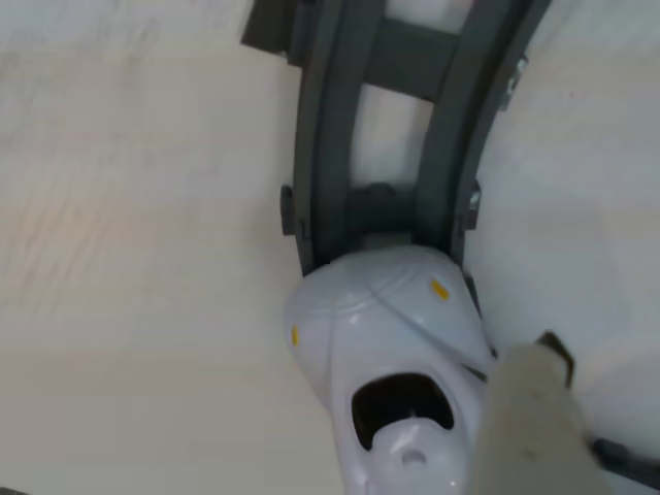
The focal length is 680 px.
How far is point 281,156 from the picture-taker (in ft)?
0.496

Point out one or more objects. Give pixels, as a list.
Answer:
- Shinkansen (392, 361)
